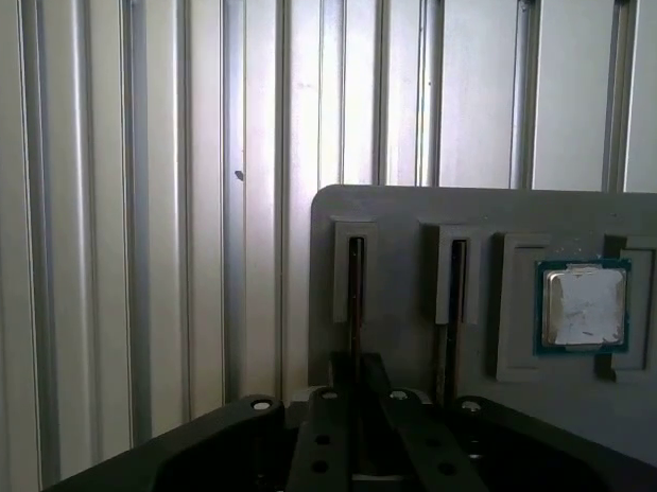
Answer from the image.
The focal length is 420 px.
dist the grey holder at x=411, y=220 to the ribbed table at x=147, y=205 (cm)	10.7
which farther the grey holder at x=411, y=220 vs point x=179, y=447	grey holder at x=411, y=220
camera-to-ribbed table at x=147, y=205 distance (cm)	17.2
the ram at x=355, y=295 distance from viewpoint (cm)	16.4
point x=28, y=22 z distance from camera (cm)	16.7
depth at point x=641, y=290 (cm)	16.1
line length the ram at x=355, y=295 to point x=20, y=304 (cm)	14.0
